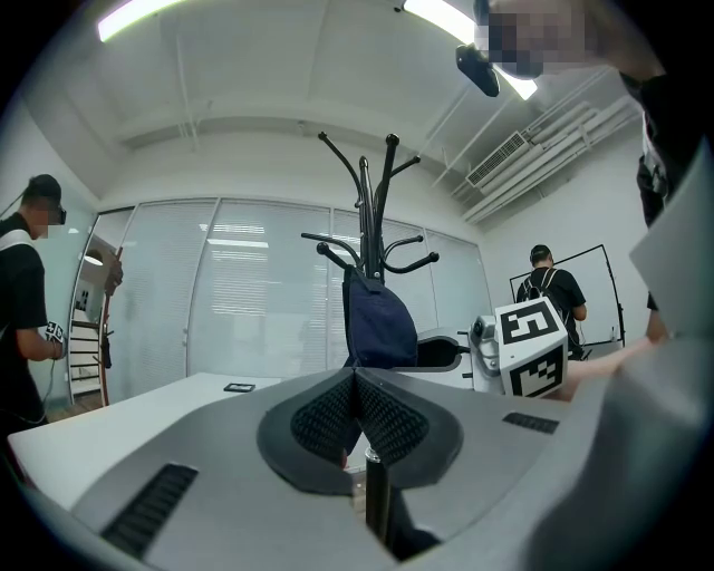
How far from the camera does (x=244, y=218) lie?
3.868 feet

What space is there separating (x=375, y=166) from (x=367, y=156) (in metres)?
0.182

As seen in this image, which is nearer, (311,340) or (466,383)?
(466,383)

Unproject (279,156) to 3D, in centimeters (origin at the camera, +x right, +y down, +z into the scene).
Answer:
(-79.3, -133.8, 140.3)

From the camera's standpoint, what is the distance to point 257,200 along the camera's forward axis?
4.022ft

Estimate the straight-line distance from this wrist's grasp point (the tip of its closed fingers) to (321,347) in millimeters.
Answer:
1159

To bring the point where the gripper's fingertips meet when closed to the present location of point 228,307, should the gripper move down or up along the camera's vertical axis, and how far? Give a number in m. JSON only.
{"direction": "down", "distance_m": 0.098}

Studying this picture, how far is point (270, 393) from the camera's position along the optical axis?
6.5 centimetres

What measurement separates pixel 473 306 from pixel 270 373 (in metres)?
2.205

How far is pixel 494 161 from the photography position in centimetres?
124.4

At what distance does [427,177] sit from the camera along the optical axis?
1.999 metres

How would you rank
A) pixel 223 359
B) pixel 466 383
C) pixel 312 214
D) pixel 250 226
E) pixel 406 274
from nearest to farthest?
pixel 466 383 < pixel 223 359 < pixel 250 226 < pixel 312 214 < pixel 406 274

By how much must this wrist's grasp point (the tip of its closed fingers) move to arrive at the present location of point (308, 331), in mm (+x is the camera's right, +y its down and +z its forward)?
(-351, 278, 1053)

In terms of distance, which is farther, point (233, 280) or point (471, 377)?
point (233, 280)

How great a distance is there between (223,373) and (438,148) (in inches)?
120.71

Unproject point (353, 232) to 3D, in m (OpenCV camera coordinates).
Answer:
(-0.028, -0.472, 1.451)

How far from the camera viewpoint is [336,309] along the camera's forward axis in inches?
49.81

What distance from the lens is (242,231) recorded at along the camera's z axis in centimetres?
115.5

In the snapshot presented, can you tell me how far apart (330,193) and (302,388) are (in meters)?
1.690

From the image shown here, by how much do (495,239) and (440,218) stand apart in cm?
99.1

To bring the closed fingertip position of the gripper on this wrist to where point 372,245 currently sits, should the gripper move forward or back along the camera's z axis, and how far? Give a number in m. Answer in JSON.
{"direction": "forward", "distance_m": 0.229}

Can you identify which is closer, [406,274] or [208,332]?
[208,332]

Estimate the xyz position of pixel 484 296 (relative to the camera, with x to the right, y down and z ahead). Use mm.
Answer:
(1715, 139, 1931)

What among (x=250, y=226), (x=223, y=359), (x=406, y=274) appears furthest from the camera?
(x=406, y=274)

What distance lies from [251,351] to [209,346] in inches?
12.45

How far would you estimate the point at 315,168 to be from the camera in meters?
1.488

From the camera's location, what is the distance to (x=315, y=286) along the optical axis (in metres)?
1.252
